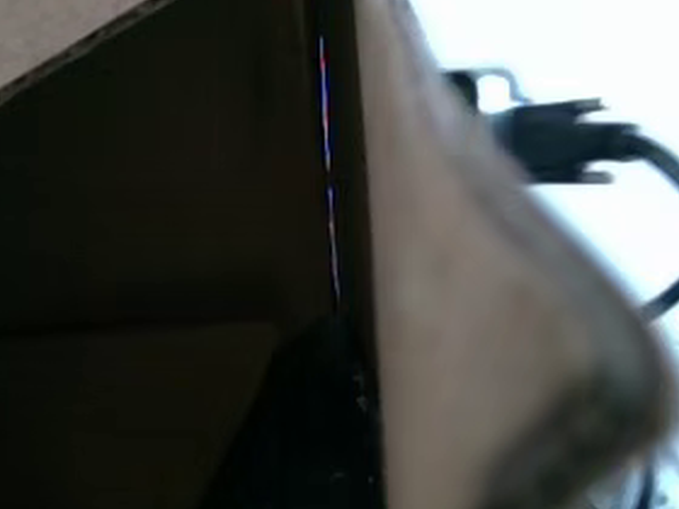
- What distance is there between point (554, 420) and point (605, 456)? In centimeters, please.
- Around 0.3 centimeters, point to point.
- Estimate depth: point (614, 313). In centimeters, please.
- About 5.0 centimeters from the camera.
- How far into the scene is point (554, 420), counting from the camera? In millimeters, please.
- Maybe 50 millimeters.
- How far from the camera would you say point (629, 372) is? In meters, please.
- 0.049 meters.
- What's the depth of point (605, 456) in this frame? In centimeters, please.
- Approximately 4.9 centimeters.
